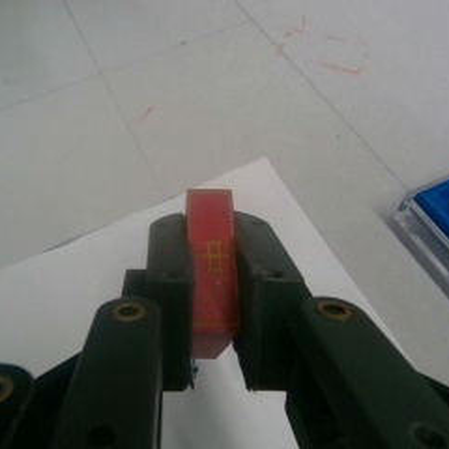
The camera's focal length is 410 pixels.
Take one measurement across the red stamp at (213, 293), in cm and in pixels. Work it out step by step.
Real span ≈ 4.0 cm
Opposite edges: (208, 190), (217, 356)
Span in the image = sqrt((217 - 208)^2 + (356 - 190)^2) = 166 px
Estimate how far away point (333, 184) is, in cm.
17.1
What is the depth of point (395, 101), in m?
0.191
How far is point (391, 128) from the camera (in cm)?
18.3
